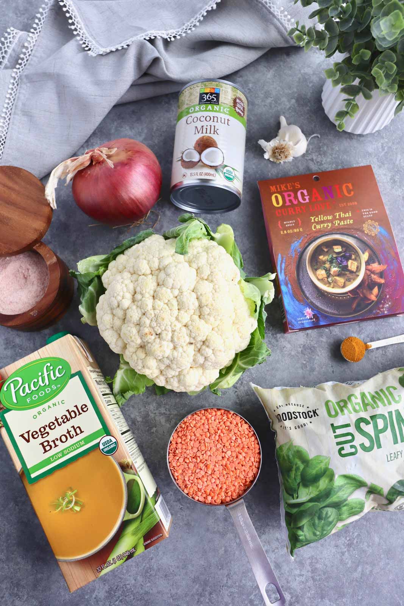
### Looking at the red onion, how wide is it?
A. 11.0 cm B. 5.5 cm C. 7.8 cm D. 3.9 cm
C. 7.8 cm

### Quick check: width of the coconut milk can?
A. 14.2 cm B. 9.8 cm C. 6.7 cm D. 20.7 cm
C. 6.7 cm

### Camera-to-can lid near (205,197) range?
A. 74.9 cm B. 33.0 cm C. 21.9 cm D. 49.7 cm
D. 49.7 cm

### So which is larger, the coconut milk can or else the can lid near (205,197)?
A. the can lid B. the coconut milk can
B. the coconut milk can

